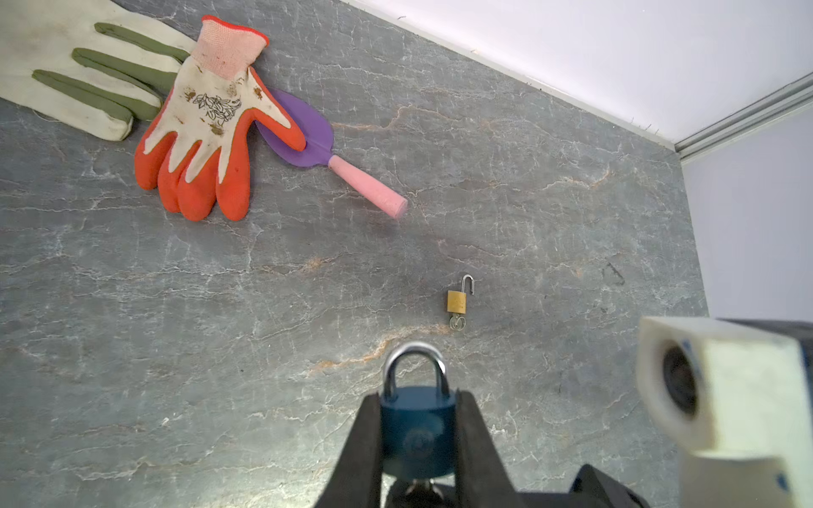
If someone wrongly assumed the silver shackle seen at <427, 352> and the small brass padlock seen at <455, 300> were equally far from the camera, would they overestimate or underestimate how big the small brass padlock seen at <455, 300> is compared with the silver shackle?
=> Underestimate.
Which side should I shove the orange glove seen at <193, 150> from, left or right, so it slides out of the frame across the closer side edge?
=> Right.
Split the photo with one vertical cut so the blue metal padlock seen at <416, 408> and the orange glove seen at <193, 150> land in different parts: is the orange glove seen at <193, 150> in the right or left part?
=> Left.
Is the white-green glove seen at <89, 57> closer to the right or left edge of the photo?
=> Left.
Sorting the white-green glove seen at <89, 57> and the silver shackle by pixel x in descending order, which comes first, the silver shackle or the white-green glove seen at <89, 57>?
=> The silver shackle.
If you read the image row by row starting at the top edge, which of the purple trowel or the blue metal padlock seen at <416, 408> comes up first?
=> The purple trowel.
